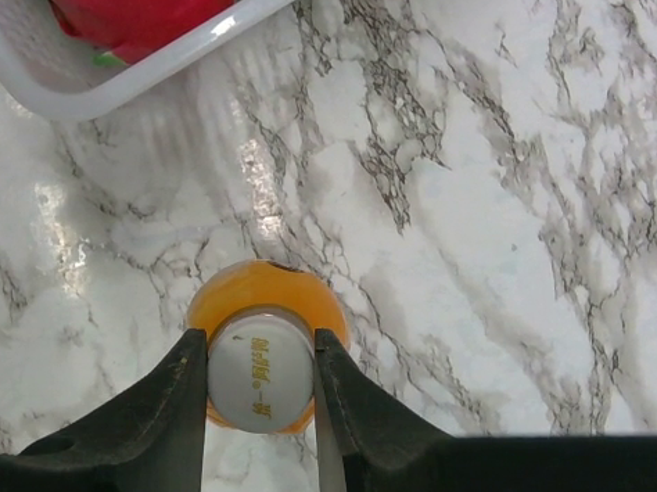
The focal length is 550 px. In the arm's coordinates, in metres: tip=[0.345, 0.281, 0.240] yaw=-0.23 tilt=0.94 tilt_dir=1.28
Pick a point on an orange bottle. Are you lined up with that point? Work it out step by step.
Orange bottle: at (261, 309)
Spot straight below the gripper: (262, 342)
Error right in the image ~ 0.000 m
Error up in the image ~ 0.009 m
Image right, in the arm's axes = (cos(yaw), sin(yaw)) = (cos(-0.23), sin(-0.23)) = (0.974, -0.228)
Image up, in the arm's axes = (-sin(yaw), cos(yaw)) = (0.228, 0.974)
Move = error right * image right + error up * image up = 0.000 * (0.974, -0.228) + 0.009 * (0.228, 0.974) = (0.002, 0.009) m
New position = tip + move = (0.345, 0.281) + (0.002, 0.009) = (0.347, 0.290) m
Distance to move = sqrt(0.002**2 + 0.009**2) = 0.009 m
Lined up (within 0.02 m)? 0.009 < 0.02, so yes
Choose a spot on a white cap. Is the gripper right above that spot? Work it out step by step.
White cap: at (261, 354)
Spot straight below the gripper: (262, 342)
Error right in the image ~ 0.000 m
Error up in the image ~ -0.003 m
Image right, in the arm's axes = (cos(yaw), sin(yaw)) = (cos(-0.23), sin(-0.23)) = (0.974, -0.228)
Image up, in the arm's axes = (-sin(yaw), cos(yaw)) = (0.228, 0.974)
Move = error right * image right + error up * image up = 0.000 * (0.974, -0.228) + (-0.003) * (0.228, 0.974) = (-0.001, -0.003) m
New position = tip + move = (0.345, 0.281) + (-0.001, -0.003) = (0.344, 0.278) m
Distance to move = sqrt((-0.001)**2 + (-0.003)**2) = 0.003 m
Lined up (within 0.02 m)? 0.003 < 0.02, so yes
